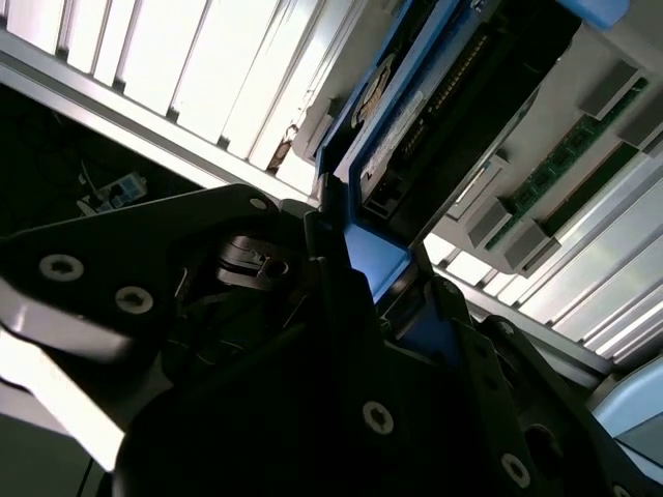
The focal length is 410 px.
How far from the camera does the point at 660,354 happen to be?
0.347 metres

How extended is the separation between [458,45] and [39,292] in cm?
11.5

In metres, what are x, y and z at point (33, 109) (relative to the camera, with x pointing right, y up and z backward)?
(-0.834, 0.386, -1.140)

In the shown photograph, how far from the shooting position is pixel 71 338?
62mm

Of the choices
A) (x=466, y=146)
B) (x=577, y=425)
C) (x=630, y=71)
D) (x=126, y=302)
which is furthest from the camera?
(x=630, y=71)

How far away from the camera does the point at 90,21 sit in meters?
0.263

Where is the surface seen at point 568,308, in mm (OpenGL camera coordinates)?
(209, -54, -358)

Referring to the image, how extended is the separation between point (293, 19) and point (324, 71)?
37 mm

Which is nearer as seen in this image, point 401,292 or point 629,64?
point 401,292

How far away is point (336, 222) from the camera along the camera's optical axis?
4.83 inches

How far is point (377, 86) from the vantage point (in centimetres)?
18.6

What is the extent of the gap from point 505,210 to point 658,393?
236 millimetres

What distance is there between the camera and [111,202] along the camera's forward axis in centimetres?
125.9

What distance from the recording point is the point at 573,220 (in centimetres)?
28.9

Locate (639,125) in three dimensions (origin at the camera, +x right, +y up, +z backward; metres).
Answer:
(0.196, 0.076, -0.257)

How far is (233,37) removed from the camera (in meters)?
0.263

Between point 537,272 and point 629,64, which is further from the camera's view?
point 537,272

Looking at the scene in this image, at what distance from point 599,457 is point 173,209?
106 millimetres

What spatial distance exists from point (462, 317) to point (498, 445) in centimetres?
4.5

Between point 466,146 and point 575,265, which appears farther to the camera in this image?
point 575,265

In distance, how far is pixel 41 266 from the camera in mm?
65

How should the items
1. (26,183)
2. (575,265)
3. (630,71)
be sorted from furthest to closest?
1. (26,183)
2. (575,265)
3. (630,71)

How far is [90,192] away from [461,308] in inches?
54.82
